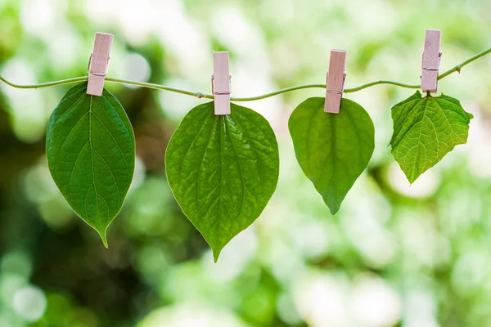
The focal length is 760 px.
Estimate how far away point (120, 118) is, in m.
0.43
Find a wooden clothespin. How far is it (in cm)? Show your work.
Location: (335, 81)
Edge pixels: (331, 112), (339, 50)
Span in the image = √((339 − 331)² + (112 − 50)²) = 63 px
Actual span ≈ 3.6 cm
Distance from the camera = focal length × actual span ÷ span in the image = 760 × 3.6 ÷ 63 = 43.4 cm
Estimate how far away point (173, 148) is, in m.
0.44
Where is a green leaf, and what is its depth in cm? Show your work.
Location: (92, 154)
Edge pixels: (82, 82), (106, 246)
Span in the image = √((106 − 82)² + (246 − 82)²) = 166 px
Actual span ≈ 9.5 cm
Distance from the camera = focal length × actual span ÷ span in the image = 760 × 9.5 ÷ 166 = 43.5 cm
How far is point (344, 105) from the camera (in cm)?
43.9
